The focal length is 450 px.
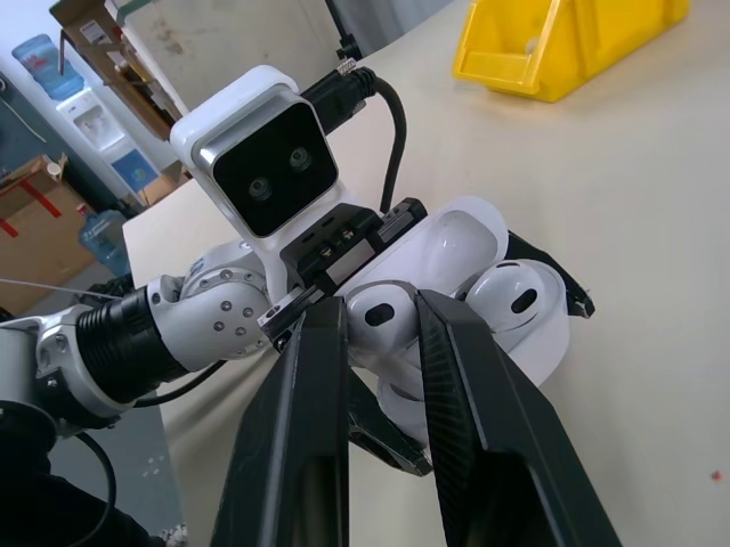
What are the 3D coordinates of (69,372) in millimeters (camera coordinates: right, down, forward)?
(-151, 51, 230)

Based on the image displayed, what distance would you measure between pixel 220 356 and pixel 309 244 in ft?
0.390

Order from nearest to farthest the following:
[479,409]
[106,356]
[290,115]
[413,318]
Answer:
1. [479,409]
2. [413,318]
3. [290,115]
4. [106,356]

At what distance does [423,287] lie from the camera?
12.7 centimetres

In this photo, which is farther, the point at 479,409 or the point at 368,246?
the point at 368,246

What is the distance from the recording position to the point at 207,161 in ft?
0.472

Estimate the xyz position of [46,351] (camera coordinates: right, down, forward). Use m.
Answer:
(-0.164, 0.041, 0.232)

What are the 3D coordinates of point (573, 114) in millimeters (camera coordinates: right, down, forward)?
(160, -120, 341)

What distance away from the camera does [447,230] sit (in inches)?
5.03

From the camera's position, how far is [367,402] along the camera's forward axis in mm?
125

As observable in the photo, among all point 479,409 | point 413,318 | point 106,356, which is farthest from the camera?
point 106,356

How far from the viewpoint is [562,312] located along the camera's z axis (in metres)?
0.123

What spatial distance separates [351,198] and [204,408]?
0.610 feet

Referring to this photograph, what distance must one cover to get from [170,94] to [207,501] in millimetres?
769

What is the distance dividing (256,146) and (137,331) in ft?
0.469

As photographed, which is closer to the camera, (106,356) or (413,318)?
(413,318)

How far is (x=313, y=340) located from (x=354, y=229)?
0.086 meters

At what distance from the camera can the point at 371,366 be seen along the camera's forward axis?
111 mm

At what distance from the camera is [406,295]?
10.2cm

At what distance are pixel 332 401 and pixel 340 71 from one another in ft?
0.424

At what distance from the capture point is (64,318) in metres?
0.241

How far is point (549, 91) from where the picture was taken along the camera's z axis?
35.3 cm

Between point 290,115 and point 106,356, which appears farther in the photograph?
point 106,356
